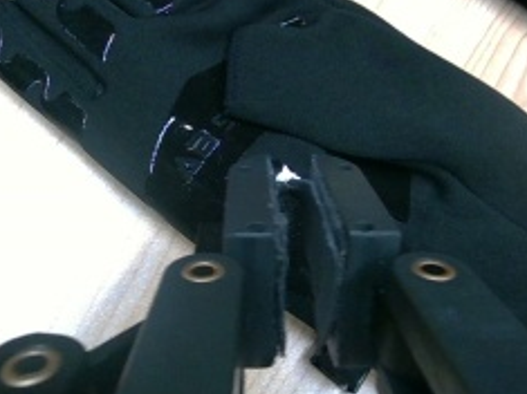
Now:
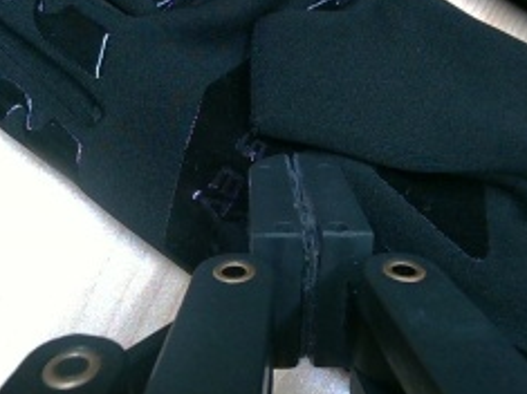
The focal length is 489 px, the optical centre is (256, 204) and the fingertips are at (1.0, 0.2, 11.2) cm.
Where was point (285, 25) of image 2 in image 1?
[259, 36]
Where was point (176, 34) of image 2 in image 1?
[169, 34]
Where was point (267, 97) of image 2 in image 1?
[239, 88]
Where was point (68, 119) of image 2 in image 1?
[76, 92]
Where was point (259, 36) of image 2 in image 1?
[236, 42]
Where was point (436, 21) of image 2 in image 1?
[380, 41]
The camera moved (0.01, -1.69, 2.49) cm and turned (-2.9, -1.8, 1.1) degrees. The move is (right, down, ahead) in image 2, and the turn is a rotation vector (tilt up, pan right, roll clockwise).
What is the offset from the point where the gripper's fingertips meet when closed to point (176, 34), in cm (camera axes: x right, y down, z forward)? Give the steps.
Same point in image 1: (169, 34)
Lens distortion: small
Corrected for the turn = (169, 34) rotated by (2.9, 1.8, -1.1) degrees = (180, 8)
Disparity in y = 8 − 34 = -26 px
Pixels from centre = 8 − 204 = -196 px
Depth = (focal length × move down − pixels from centre × move ahead) / disparity = (489 × (-1.69) − (-196) × 2.49) / (-26) = (-826.41 − (-488.04)) / (-26) = -338.37 / (-26) = 13.0 cm
Right of the camera = (x − centre x) × depth / focal length = (176 − 256) × 13.0 / 489 = -2.1 cm
Down from the camera = (y − centre y) × depth / focal length = (34 − 204) × 13.0 / 489 = -4.5 cm
Offset = (right, down, depth) − fingertips = (-2.1, -4.5, 13.0) − (1.0, 0.2, 11.2) = (-3.1, -4.7, 1.8) cm
Between the fingers? no
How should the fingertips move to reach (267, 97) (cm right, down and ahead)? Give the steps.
Same point in image 1: (239, 88)
Lens distortion: small
Corrected for the turn = (239, 88) rotated by (2.9, 1.8, -1.1) degrees = (252, 62)
Disparity in y = 62 − 97 = -35 px
Pixels from centre = 62 − 204 = -142 px
Depth = (focal length × move down − pixels from centre × move ahead) / disparity = (489 × (-1.69) − (-142) × 2.49) / (-35) = (-826.41 − (-353.58)) / (-35) = -472.83 / (-35) = 13.5 cm
Right of the camera = (x − centre x) × depth / focal length = (267 − 256) × 13.5 / 489 = 0.3 cm
Down from the camera = (y − centre y) × depth / focal length = (97 − 204) × 13.5 / 489 = -3.0 cm
Offset = (right, down, depth) − fingertips = (0.3, -3.0, 13.5) − (1.0, 0.2, 11.2) = (-0.7, -3.2, 2.3) cm
Between the fingers? no
